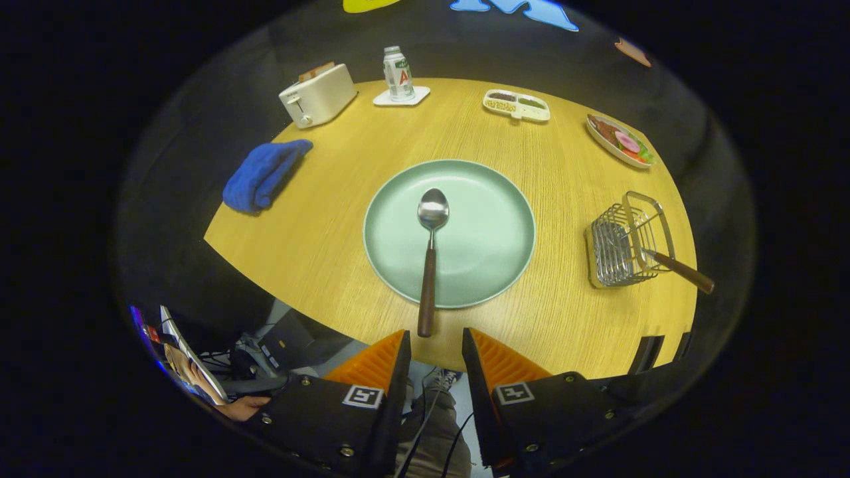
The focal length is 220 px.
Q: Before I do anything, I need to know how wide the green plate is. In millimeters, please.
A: The green plate is roughly 207 mm across.
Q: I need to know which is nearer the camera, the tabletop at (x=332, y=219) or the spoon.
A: Of the tabletop and the spoon, the lower depth value goes to the spoon.
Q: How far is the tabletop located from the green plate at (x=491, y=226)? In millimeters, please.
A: distance from the tabletop to the green plate is roughly 226 mm
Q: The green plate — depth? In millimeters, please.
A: Along the camera's viewing axis, the green plate is 264 mm out.
